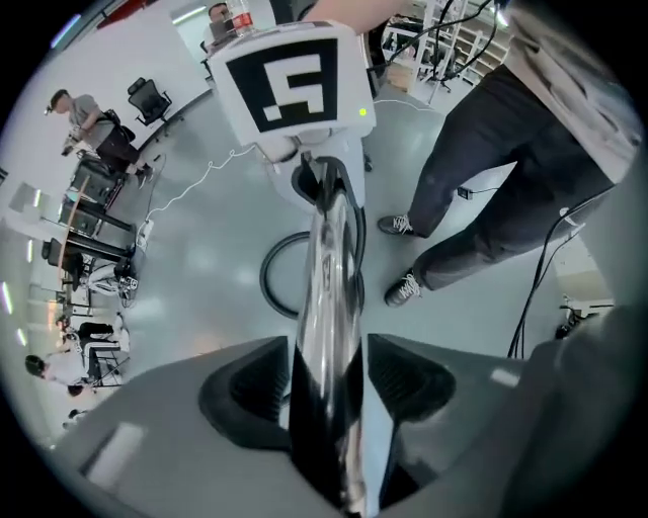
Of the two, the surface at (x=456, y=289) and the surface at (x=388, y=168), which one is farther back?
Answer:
the surface at (x=388, y=168)
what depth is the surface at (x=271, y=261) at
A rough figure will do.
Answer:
about 78cm
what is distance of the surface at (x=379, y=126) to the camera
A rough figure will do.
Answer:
about 93cm
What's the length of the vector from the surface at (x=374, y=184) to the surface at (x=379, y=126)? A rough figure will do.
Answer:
about 62cm
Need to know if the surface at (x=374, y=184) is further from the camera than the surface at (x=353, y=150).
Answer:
yes
